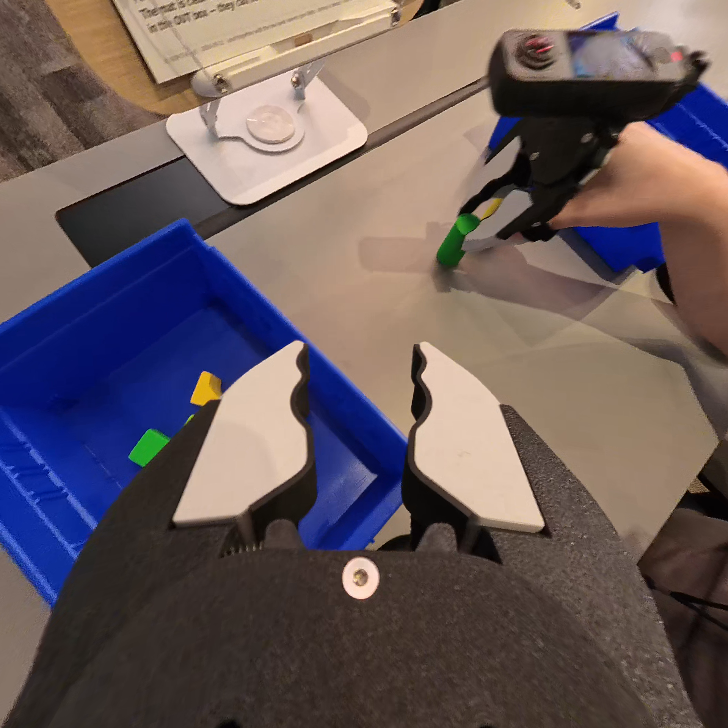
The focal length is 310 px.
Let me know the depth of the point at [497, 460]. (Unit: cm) 7.5 cm
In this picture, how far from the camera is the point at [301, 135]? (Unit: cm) 40.7 cm
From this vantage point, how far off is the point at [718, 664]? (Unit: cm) 29.3 cm
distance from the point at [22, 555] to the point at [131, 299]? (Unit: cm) 18.6 cm
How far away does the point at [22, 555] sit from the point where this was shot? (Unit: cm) 17.6 cm
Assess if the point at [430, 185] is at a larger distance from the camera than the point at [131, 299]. yes
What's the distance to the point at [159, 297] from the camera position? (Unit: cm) 28.0 cm
